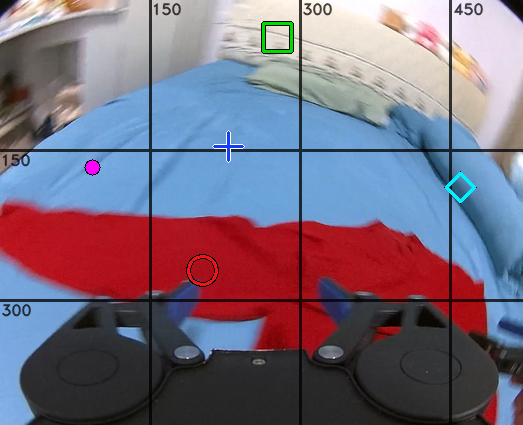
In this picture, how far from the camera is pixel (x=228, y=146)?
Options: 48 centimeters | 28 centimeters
48 centimeters
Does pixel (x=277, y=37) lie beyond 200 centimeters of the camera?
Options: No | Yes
No
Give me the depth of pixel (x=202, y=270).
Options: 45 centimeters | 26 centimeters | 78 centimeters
26 centimeters
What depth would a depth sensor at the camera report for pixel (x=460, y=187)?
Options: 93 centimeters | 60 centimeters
60 centimeters
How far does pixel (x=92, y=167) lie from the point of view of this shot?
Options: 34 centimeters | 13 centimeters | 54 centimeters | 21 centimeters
34 centimeters
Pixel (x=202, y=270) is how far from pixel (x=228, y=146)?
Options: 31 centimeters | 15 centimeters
31 centimeters
